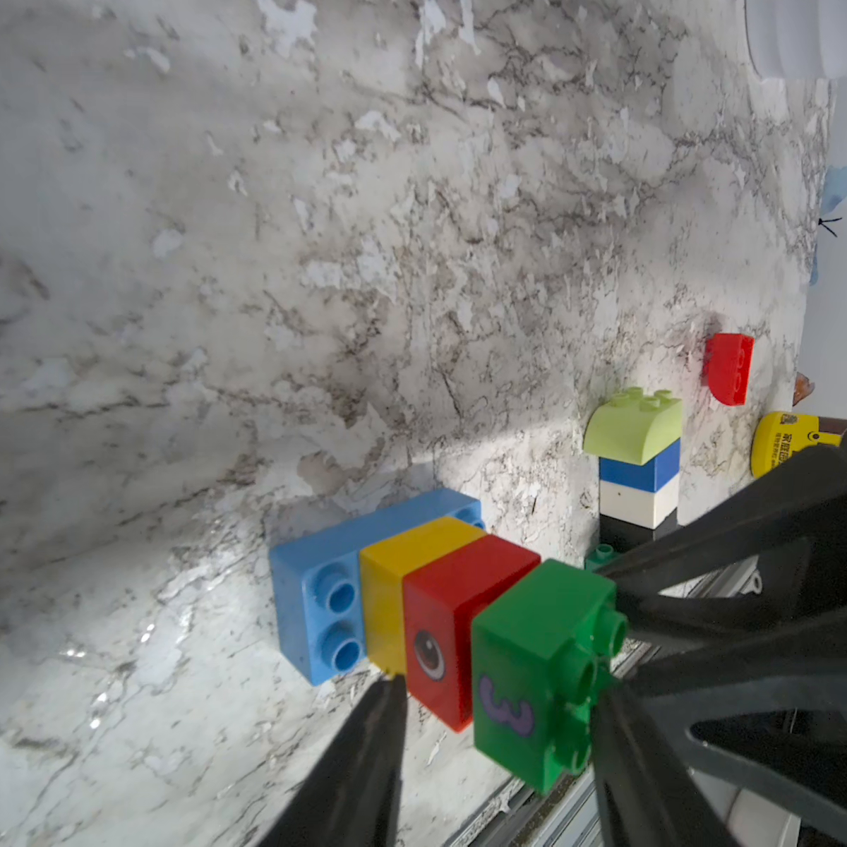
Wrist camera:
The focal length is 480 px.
To line up with the gripper, the loose red brick at pixel (728, 367) should be shifted sideways, as seen in the image, to the left.
To reach the green brick at pixel (544, 661), the loose red brick at pixel (728, 367) would have to move horizontally in the image, toward the left.
Against the loose red brick at pixel (728, 367), in depth from the camera, the green brick at pixel (544, 661) is closer.
Gripper direction (vertical, image) to get away from the green brick at pixel (544, 661): down.
For the loose red brick at pixel (728, 367) versus the green brick at pixel (544, 661) in the camera frame, the vertical direction is up.
